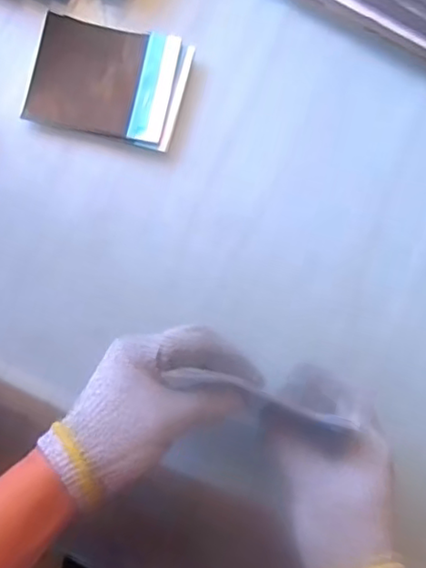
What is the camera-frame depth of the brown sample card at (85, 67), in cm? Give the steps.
Edges: (97, 24), (72, 130)
Real size parallel to the image plane ~ 9.5 cm
Size in the image = sqrt((97 - 72)**2 + (130 - 24)**2) = 109 px
Focal length ~ 630 px
Depth = focal length * real size / size in the image = 630 * 9.5 / 109 = 54.9 cm
